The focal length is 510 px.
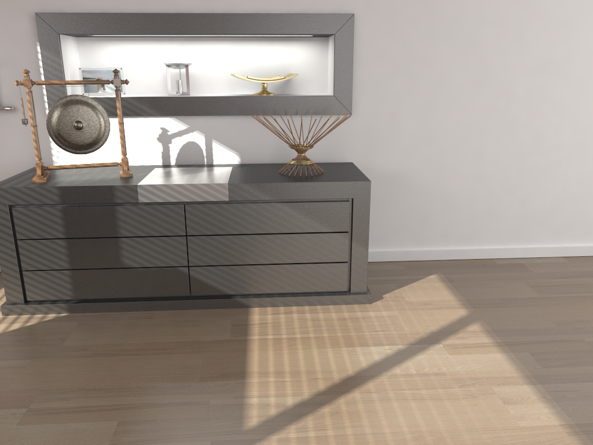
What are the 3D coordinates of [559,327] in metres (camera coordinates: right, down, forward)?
(1.16, 0.46, 2.27)

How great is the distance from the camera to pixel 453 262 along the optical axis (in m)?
3.03

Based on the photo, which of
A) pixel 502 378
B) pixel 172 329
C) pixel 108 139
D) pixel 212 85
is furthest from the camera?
pixel 212 85

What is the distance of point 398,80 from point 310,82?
519 mm

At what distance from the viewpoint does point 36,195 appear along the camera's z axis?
2264 mm

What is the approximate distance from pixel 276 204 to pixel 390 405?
39.9 inches

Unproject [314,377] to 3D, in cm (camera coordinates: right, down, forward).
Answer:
(7, 57, 191)

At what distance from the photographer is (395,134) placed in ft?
9.38

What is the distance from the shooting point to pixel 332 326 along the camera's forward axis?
2282mm

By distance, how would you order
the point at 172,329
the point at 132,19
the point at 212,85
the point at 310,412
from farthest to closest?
the point at 212,85, the point at 132,19, the point at 172,329, the point at 310,412

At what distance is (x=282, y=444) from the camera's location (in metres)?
1.56

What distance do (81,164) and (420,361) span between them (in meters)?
1.78

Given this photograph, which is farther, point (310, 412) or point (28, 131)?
point (28, 131)

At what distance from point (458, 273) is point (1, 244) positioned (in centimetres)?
231

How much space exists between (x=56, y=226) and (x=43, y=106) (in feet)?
2.53

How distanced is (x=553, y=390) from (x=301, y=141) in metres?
1.70

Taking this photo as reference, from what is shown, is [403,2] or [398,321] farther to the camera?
[403,2]

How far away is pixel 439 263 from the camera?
3021 millimetres

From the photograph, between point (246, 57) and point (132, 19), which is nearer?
point (132, 19)

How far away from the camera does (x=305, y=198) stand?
92.5 inches

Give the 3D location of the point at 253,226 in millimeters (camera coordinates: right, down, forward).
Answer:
(-196, 20, 2371)

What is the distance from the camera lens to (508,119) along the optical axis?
9.43 feet

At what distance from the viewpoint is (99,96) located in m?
2.76
